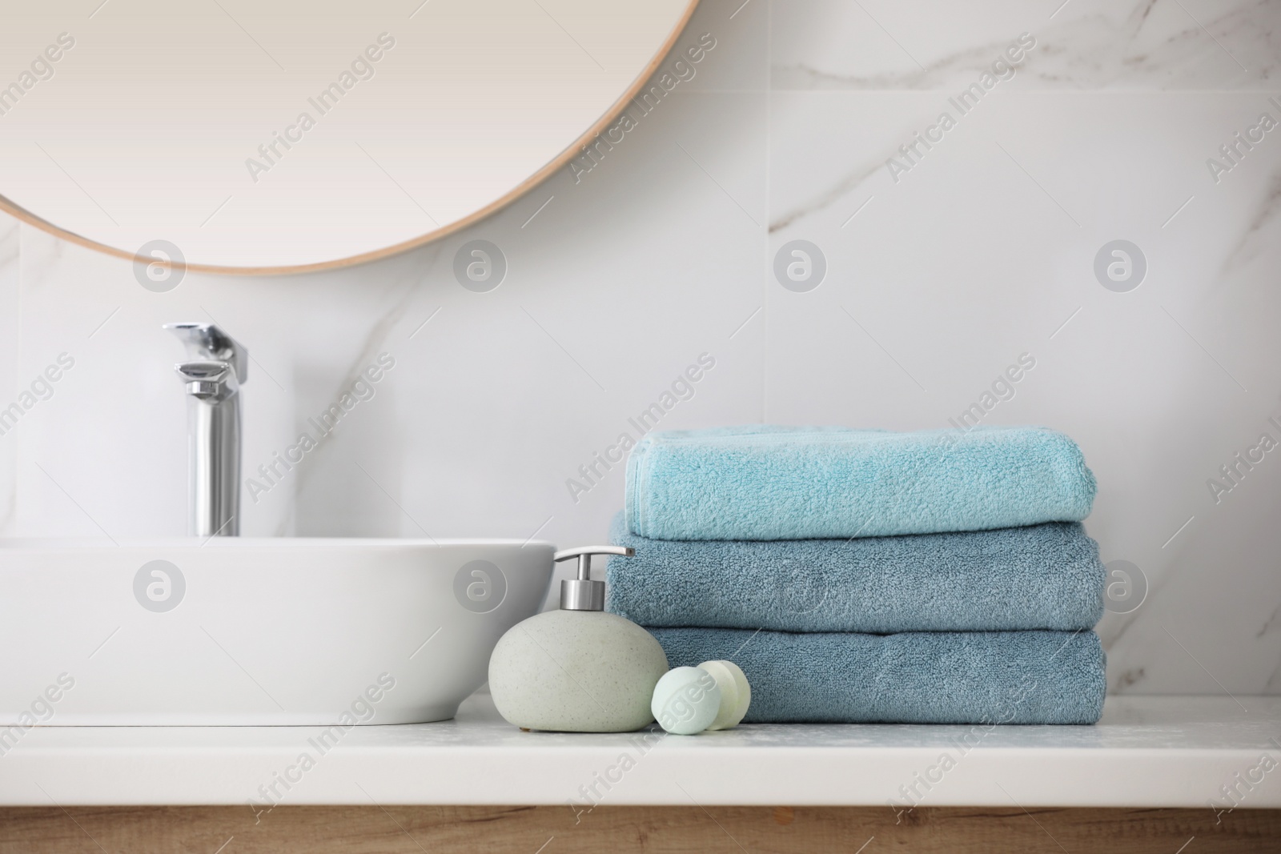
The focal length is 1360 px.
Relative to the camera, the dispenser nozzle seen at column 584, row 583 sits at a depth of 89.4 cm.
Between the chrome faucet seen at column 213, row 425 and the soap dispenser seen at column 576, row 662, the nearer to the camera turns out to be the soap dispenser.
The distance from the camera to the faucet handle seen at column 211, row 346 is 114.1 cm.
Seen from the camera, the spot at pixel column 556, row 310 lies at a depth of 122.1 cm.
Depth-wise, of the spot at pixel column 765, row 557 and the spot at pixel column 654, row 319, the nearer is the spot at pixel column 765, row 557.
